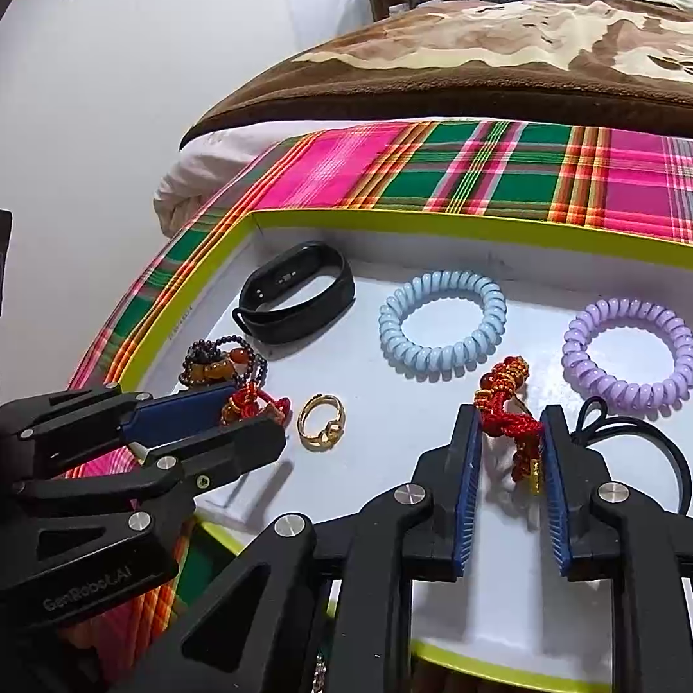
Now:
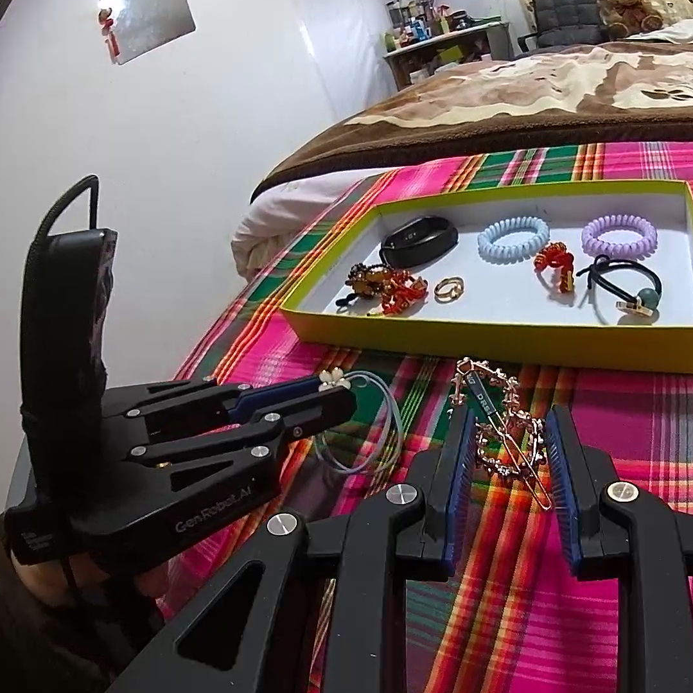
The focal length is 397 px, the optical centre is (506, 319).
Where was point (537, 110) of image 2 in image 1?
[519, 62]
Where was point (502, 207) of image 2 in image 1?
[432, 247]
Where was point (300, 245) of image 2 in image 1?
[179, 247]
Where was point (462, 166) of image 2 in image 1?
[399, 138]
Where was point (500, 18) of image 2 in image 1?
out of view
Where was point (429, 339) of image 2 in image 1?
hidden
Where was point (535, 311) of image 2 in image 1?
hidden
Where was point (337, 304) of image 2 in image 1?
hidden
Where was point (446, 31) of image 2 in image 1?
out of view
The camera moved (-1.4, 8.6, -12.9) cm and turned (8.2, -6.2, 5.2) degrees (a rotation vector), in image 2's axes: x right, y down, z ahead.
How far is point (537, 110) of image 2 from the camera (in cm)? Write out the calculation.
Same point in image 1: (519, 62)
Lens distortion: too large to triangulate
Depth by eye ≈ 75.6 cm
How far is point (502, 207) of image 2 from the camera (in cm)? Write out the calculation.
Same point in image 1: (432, 247)
Lens distortion: small
With the camera's turn undone = (432, 247) rotated by (-8.2, 6.2, -5.2) degrees = (473, 310)
Disparity in y = 310 - 207 = 103 px
Pixels from centre = 310 - 319 = -9 px
Depth = (focal length × move down - pixels from centre × move ahead) / disparity = (397 × 8.6 - (-9) × (-12.9)) / 103 = (3414.2 - 116.1) / 103 = 3298.1 / 103 = 32.0 cm
